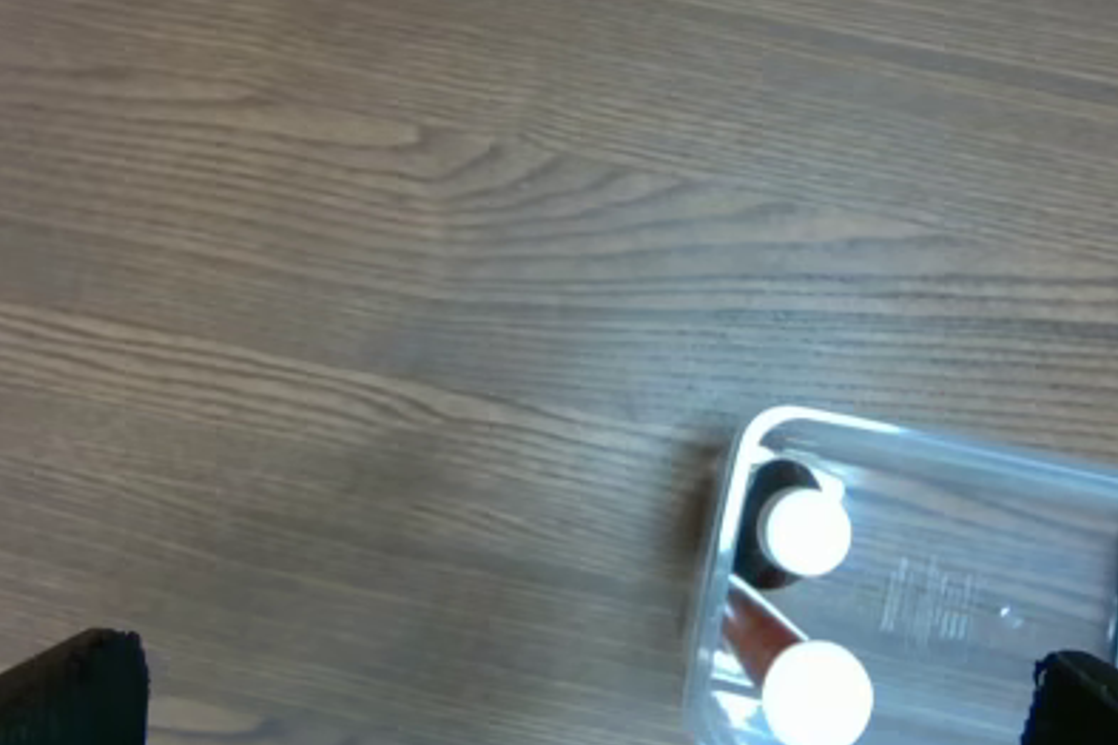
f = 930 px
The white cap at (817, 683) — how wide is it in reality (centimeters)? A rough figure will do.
about 3 cm
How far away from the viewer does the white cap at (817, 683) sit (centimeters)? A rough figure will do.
about 29 cm
